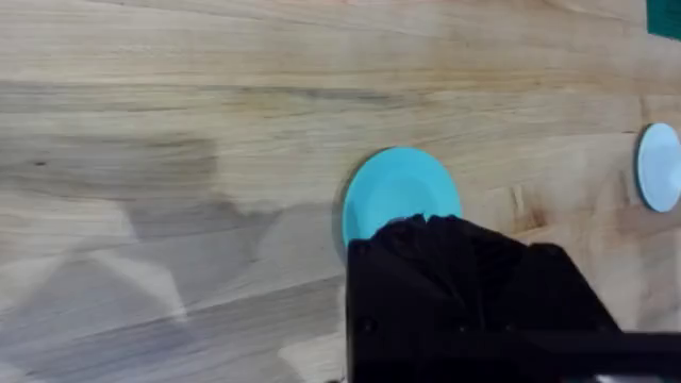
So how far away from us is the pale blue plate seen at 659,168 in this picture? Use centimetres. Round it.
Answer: approx. 50 cm
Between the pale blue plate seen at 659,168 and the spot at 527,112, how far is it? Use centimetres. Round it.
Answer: approx. 26 cm
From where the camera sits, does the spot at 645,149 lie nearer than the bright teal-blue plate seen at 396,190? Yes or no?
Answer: no
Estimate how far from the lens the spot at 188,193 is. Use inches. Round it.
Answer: approx. 9 in
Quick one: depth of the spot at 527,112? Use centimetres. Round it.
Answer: approx. 39 cm
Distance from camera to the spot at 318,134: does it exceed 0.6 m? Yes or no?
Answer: no
